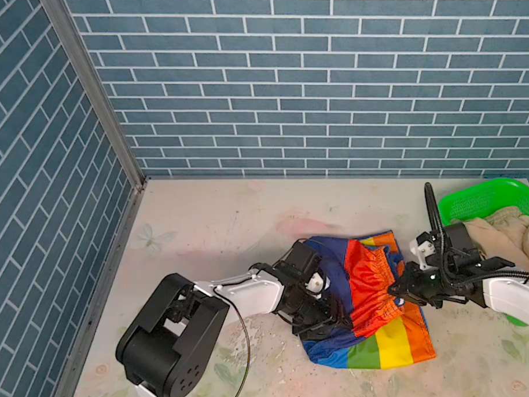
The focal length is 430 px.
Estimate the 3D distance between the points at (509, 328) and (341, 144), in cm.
62.8
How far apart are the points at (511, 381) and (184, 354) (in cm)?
69.0
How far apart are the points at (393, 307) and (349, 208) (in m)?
0.386
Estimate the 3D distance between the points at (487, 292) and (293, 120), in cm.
68.4
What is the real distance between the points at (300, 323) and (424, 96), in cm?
62.8
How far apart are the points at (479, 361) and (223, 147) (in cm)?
84.6
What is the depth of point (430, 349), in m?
0.902
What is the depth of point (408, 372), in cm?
88.5
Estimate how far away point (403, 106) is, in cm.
109.2
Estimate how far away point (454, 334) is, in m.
0.937
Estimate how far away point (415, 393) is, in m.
0.856
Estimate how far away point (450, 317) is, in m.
0.962
